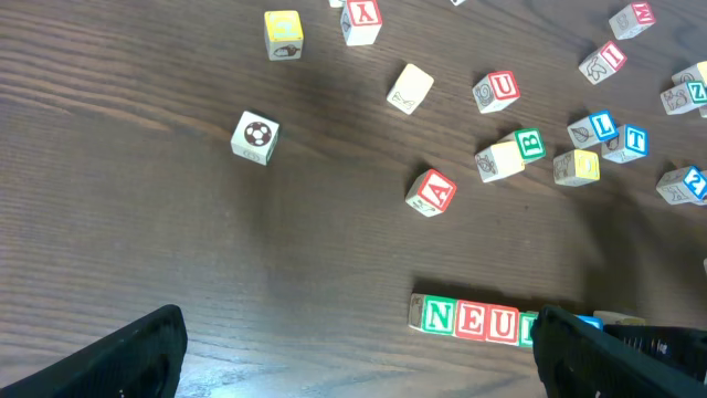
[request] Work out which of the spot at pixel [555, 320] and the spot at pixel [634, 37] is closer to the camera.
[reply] The closer one is the spot at pixel [555, 320].
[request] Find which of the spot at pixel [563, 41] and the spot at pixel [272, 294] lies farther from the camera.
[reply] Probably the spot at pixel [563, 41].
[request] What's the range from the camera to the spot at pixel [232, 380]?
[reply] Estimated at 0.278 metres.
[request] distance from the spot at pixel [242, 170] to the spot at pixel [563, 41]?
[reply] They're about 0.410 metres apart.
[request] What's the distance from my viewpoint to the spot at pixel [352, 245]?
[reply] The depth is 0.322 metres.
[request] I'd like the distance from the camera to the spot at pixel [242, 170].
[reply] 0.312 metres.
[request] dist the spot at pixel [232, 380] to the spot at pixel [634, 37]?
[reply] I get 0.612 metres.
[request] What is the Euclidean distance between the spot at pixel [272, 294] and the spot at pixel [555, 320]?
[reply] Around 0.249 metres.
